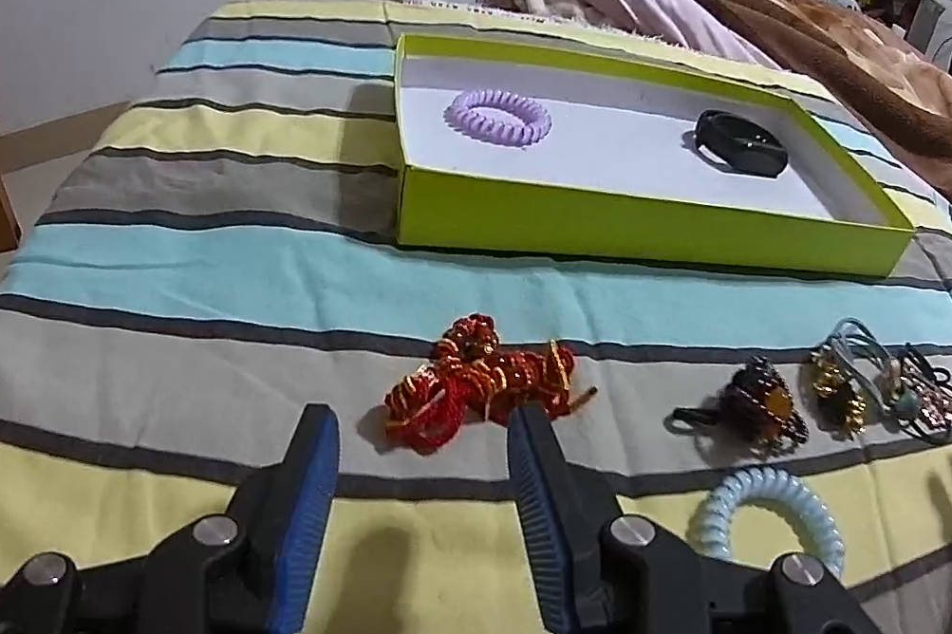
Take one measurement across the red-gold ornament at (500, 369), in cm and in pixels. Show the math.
Physical span ~ 5.8 cm
Opposite edges: (384, 402), (570, 350)
Apparent span = sqrt((570 - 384)**2 + (402 - 350)**2) = 193 px
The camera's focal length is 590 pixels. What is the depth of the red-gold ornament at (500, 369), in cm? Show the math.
Distance = focal length * physical span / apparent span = 590 * 5.8 / 193 = 17.7 cm
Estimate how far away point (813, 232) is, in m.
0.226
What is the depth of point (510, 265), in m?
0.226
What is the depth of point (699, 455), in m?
0.168
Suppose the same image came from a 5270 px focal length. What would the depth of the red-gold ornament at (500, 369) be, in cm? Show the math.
Distance = focal length * physical span / apparent span = 5270 * 5.8 / 193 = 158.4 cm
